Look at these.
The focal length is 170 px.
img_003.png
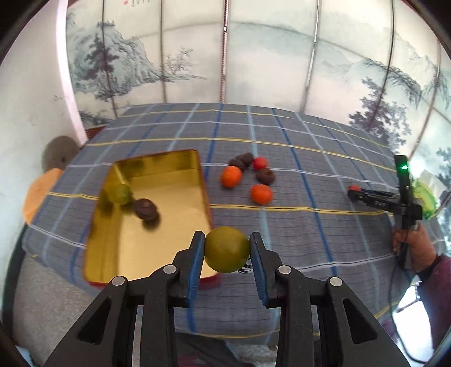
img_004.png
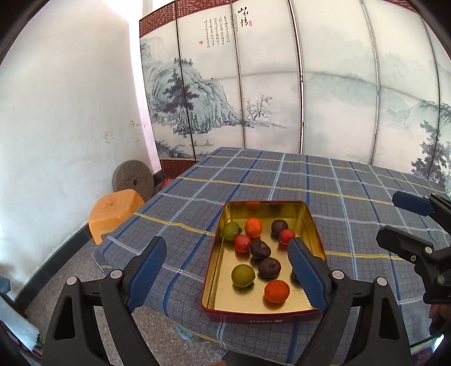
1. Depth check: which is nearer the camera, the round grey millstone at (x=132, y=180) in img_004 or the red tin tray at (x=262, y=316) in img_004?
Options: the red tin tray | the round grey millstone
the red tin tray
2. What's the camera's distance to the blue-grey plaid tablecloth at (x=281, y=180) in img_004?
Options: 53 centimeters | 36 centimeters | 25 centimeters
53 centimeters
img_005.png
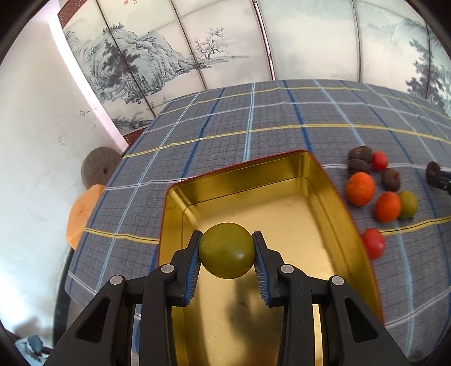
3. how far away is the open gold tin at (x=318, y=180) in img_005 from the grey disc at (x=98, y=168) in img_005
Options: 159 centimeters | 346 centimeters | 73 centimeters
159 centimeters
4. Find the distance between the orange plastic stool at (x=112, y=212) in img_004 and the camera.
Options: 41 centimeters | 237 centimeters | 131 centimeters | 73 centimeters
73 centimeters
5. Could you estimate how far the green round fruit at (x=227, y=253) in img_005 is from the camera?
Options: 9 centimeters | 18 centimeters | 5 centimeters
9 centimeters
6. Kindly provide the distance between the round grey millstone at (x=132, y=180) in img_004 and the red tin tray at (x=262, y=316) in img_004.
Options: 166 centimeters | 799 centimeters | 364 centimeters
166 centimeters
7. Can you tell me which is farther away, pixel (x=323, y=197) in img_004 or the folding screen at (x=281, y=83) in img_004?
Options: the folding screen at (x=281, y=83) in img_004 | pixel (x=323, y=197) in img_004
the folding screen at (x=281, y=83) in img_004
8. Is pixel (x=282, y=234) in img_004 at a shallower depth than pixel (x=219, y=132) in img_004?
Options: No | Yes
Yes
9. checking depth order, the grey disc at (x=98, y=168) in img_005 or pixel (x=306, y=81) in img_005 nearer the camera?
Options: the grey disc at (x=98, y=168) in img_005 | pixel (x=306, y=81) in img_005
pixel (x=306, y=81) in img_005
